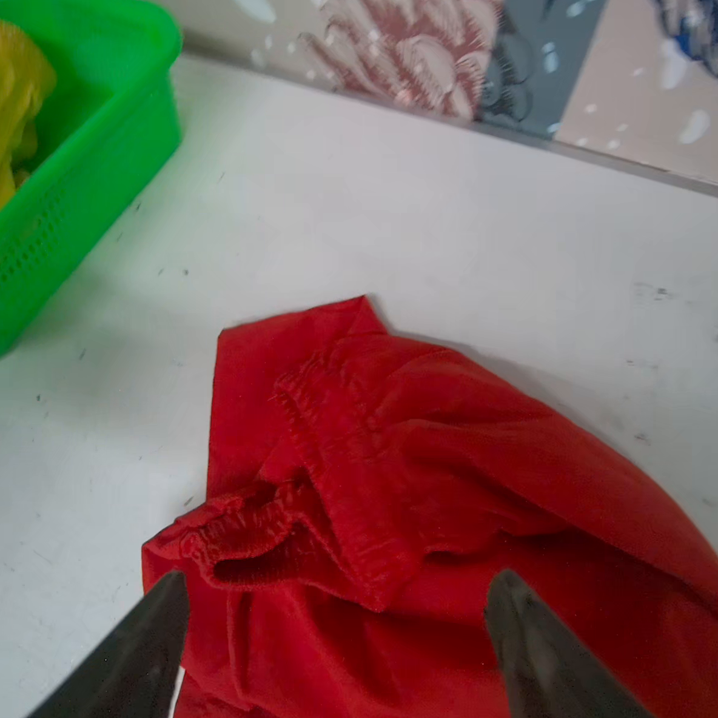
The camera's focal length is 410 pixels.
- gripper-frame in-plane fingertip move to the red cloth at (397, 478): 1.3 inches right and 2.6 inches down
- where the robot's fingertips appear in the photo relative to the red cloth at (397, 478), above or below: below
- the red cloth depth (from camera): 8.6 inches
